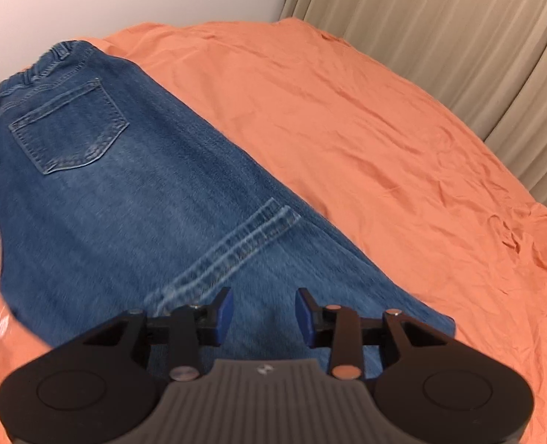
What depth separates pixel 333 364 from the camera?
60mm

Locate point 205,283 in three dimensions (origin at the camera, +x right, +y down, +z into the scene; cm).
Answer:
(-5.5, 5.0, 21.5)

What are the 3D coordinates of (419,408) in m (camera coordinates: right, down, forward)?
(0.030, 0.038, 0.041)

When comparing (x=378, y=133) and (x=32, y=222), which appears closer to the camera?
(x=32, y=222)

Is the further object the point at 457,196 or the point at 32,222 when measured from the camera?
the point at 457,196

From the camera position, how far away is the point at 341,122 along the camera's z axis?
16.98 inches

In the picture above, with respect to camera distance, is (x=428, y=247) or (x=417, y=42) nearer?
(x=428, y=247)

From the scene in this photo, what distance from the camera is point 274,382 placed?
52 millimetres

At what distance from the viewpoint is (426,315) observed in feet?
0.804

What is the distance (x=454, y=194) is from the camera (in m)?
0.427

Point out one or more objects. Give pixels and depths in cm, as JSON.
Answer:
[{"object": "orange bed sheet", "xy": [379, 145], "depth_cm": 42.8}, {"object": "leg hems", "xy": [239, 245], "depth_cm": 24.8}]

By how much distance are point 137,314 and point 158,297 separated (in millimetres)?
124

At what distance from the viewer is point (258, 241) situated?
255 mm

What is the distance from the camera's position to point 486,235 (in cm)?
40.8

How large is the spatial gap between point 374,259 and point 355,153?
174 millimetres

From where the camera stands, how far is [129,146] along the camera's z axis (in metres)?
0.265

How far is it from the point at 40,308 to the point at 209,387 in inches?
7.81

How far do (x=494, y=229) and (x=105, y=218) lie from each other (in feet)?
2.092
